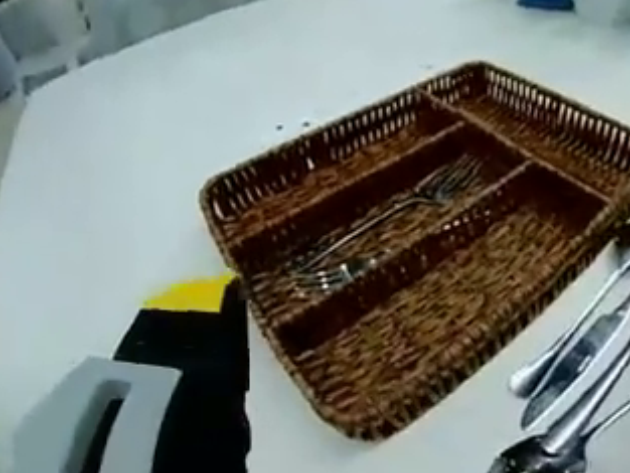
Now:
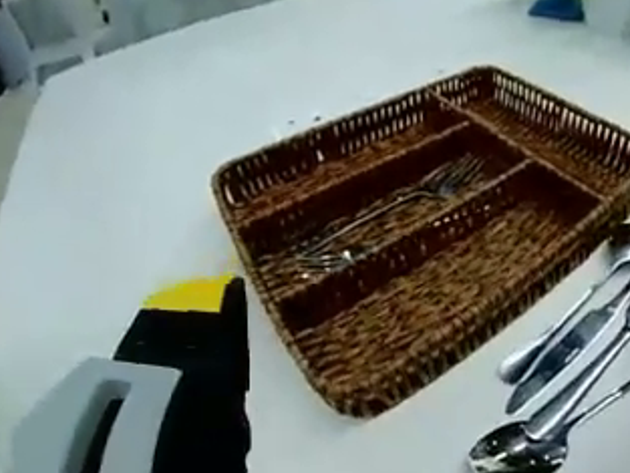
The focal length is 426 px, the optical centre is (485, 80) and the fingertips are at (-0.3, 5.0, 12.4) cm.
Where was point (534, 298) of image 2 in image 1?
[542, 307]
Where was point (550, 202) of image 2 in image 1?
[552, 203]
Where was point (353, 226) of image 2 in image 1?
[349, 238]
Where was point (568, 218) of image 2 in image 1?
[572, 220]
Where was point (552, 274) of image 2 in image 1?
[560, 281]
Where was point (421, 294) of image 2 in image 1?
[425, 308]
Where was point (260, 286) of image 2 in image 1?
[256, 310]
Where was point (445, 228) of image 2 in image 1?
[446, 236]
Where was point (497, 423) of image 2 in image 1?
[512, 440]
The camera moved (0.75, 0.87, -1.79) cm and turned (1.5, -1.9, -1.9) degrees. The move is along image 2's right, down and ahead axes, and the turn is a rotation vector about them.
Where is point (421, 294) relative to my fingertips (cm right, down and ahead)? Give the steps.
In image 1: (425, 308)
Lens distortion: too large to triangulate
Estimated depth ≈ 28.5 cm
Right of the camera ≈ -4.7 cm
Down from the camera ≈ 15.9 cm
Offset = (right, down, depth) - fingertips = (-4.7, 15.9, 28.5) - (-0.3, 5.0, 12.4) = (-4.4, 10.9, 16.1) cm
Between the fingers? no
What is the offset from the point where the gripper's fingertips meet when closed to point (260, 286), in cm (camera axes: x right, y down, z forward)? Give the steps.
In image 1: (256, 310)
Lens distortion: too large to triangulate
Estimated depth ≈ 22.6 cm
Right of the camera ≈ -14.6 cm
Down from the camera ≈ 13.4 cm
Offset = (right, down, depth) - fingertips = (-14.6, 13.4, 22.6) - (-0.3, 5.0, 12.4) = (-14.3, 8.4, 10.2) cm
Between the fingers? no
